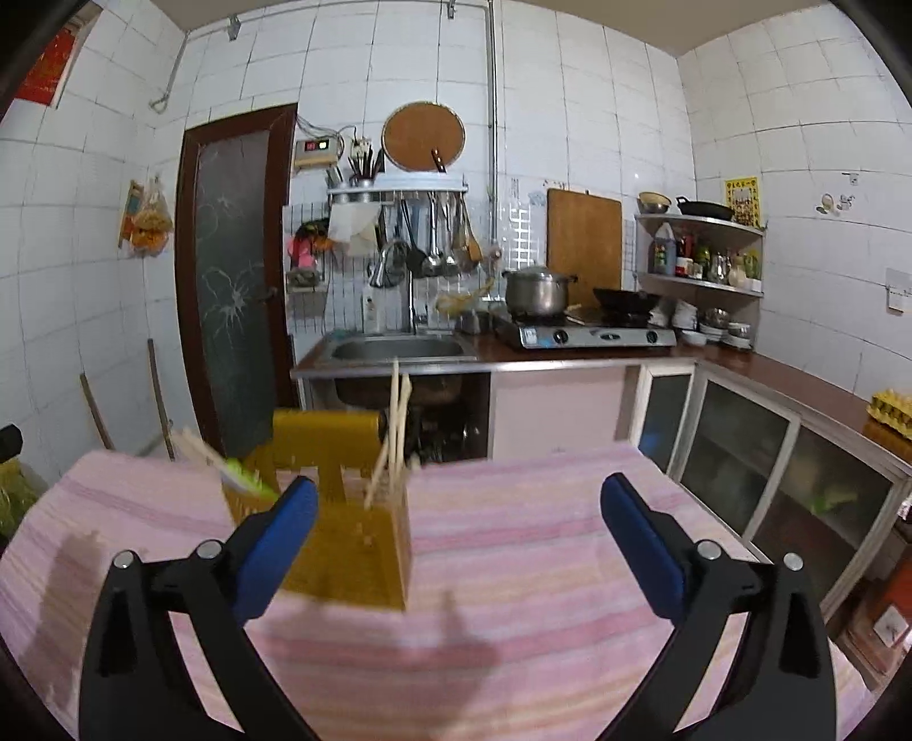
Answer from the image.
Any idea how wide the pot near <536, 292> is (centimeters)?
Something like 23.2 centimeters.
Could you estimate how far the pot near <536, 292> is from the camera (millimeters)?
Roughly 1212 millimeters.
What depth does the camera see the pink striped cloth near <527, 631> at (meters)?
Close to 0.243 meters.
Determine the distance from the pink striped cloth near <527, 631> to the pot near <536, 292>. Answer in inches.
I get 44.1 inches.
